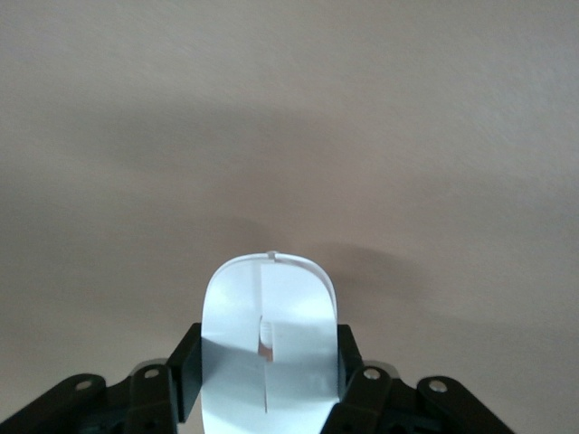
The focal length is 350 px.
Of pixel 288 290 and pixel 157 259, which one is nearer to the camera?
pixel 288 290

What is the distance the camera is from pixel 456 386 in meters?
0.106

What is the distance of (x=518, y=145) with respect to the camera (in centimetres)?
15.6

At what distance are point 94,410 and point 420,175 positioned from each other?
158 millimetres

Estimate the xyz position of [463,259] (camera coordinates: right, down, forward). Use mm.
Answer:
(85, 19, 174)

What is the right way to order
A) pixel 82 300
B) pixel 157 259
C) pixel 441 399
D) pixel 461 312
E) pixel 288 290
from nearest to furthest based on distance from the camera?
pixel 441 399, pixel 288 290, pixel 461 312, pixel 157 259, pixel 82 300

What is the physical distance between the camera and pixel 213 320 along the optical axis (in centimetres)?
13.5

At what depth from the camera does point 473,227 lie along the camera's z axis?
16.9cm

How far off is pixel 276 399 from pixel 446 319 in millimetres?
102

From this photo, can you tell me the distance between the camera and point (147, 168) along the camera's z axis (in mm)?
201

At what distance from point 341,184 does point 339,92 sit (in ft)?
0.146

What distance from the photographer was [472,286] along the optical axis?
17.5 centimetres

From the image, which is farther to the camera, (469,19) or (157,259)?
(157,259)

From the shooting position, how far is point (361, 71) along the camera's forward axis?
16.3 centimetres

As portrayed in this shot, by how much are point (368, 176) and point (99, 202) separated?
16.1cm

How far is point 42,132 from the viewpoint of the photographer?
0.691 ft

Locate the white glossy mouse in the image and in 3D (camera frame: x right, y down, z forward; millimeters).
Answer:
(269, 298), at (-9, 29, 129)

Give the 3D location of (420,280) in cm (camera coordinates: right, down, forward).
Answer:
(6.6, 3.1, 18.1)
